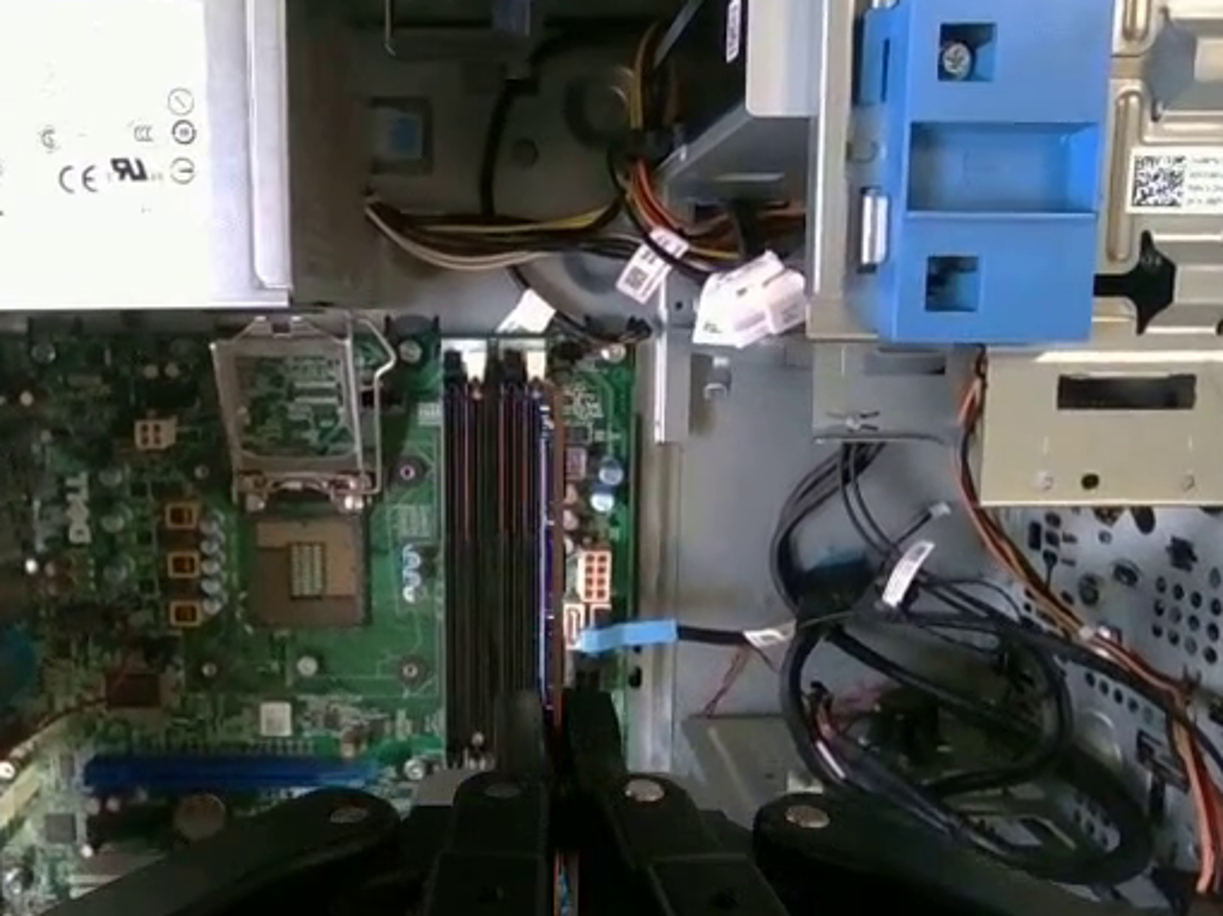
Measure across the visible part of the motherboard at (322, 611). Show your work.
True span ≈ 22.8 cm
Edge pixels: (18, 618), (630, 604)
Apparent span = √((630 − 18)² + (618 − 604)²) = 612 px
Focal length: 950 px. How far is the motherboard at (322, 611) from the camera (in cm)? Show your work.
Depth = focal length × true span / apparent span = 950 × 22.8 / 612 = 35.4 cm
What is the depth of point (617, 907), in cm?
10.3
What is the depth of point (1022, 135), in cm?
18.4
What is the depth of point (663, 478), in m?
0.36
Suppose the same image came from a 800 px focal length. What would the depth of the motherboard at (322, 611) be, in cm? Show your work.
Depth = focal length × true span / apparent span = 800 × 22.8 / 612 = 29.8 cm
